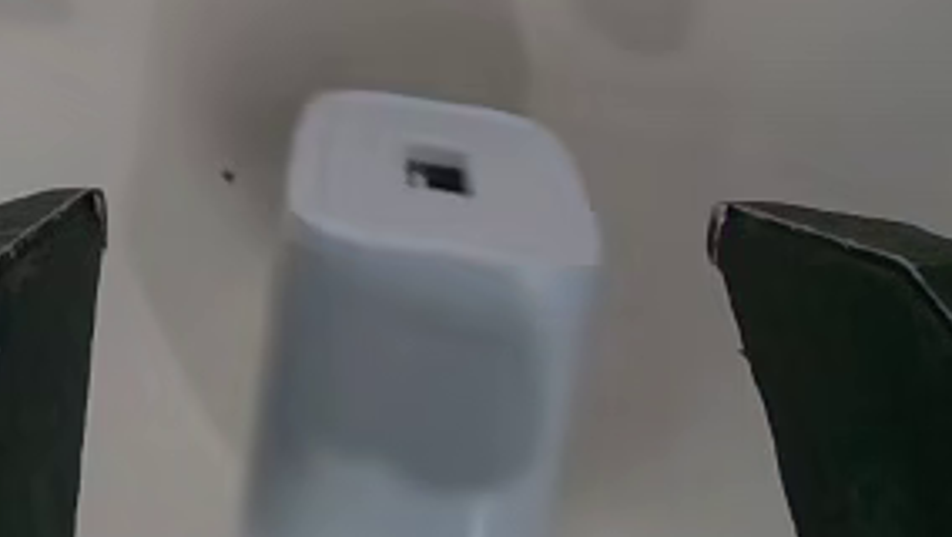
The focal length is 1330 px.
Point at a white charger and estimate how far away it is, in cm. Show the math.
Pixel: (407, 424)
Edges: (254, 434), (556, 476)
Size in the image = √((556 − 254)² + (476 − 434)²) = 305 px
Physical size ≈ 2.3 cm
Distance = focal length × physical size / size in the image = 1330 × 2.3 / 305 = 10.0 cm
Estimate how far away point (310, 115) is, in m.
0.11
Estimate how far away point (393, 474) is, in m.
0.10
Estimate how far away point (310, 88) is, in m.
0.12
